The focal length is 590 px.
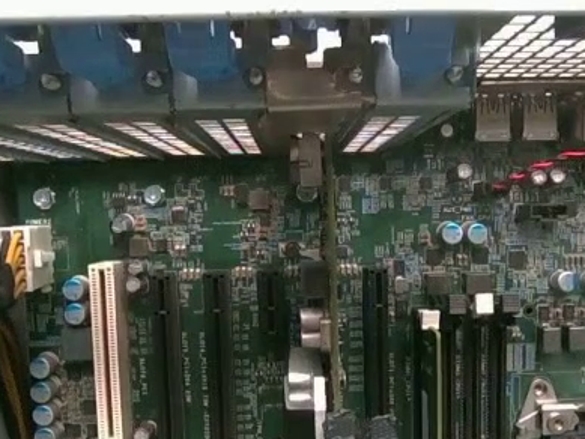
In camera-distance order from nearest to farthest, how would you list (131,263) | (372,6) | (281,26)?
(372,6) → (281,26) → (131,263)

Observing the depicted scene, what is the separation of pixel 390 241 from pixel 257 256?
52 mm

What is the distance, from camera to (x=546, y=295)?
231 mm

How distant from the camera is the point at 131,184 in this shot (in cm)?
23.1

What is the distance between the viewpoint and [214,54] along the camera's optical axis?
0.369 ft

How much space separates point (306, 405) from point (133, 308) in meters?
0.096

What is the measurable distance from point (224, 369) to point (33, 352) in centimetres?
7.5

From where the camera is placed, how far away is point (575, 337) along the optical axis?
226 mm

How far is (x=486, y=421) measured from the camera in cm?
23.0

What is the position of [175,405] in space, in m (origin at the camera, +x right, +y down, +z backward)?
(-0.046, 0.073, -0.230)

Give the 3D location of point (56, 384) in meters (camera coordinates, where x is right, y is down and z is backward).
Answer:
(-0.091, 0.064, -0.230)

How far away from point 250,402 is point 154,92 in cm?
14.7

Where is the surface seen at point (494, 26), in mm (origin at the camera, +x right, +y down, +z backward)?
(44, -42, -128)

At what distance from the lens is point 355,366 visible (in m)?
0.230

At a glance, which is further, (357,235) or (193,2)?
(357,235)

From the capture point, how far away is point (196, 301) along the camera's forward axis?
231 mm

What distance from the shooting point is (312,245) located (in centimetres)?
23.1

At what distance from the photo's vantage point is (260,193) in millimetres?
230

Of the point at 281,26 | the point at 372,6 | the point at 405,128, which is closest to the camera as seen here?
the point at 372,6

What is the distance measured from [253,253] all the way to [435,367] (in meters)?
0.081

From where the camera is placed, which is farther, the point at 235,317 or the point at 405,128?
the point at 235,317

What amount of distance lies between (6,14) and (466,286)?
7.40 inches

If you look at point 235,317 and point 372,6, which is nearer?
point 372,6
